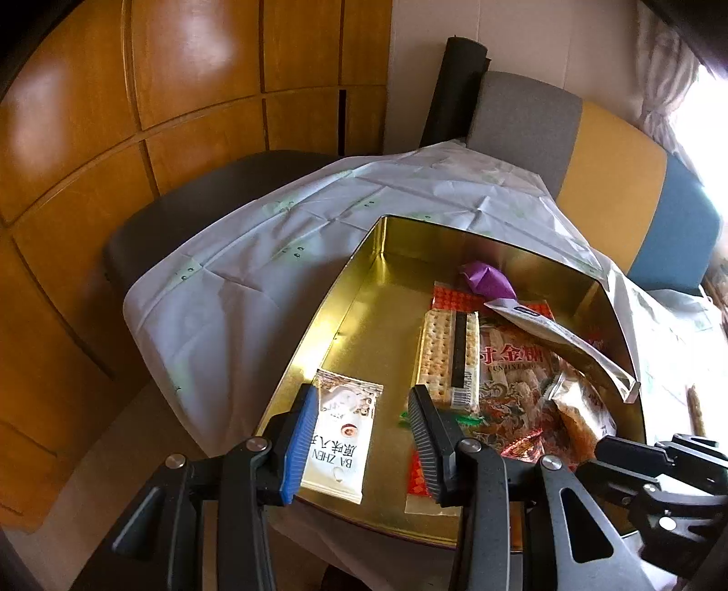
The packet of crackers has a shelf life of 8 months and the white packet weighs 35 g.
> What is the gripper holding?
The gripper looks open and doesn't appear to be holding anything.
> Is the surface at (182, 240) farther from the camera than the big red printed bag @ (514, 377)?
yes
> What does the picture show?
A robot gripper reaches over a gold-coloured metal box of packaged snacks on a cloth-covered table.
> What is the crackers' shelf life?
The crackers have a shelf life of 8 months.
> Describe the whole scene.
A shiny gold box holding several wrapped snacks, including crackers and a red printed bag, sits on a table with a pale, wrinkled cover. Black gripper parts come in from the bottom and right edges. Behind the table are curved wooden panels, a grey, yellow and blue padded backrest and a curtain.
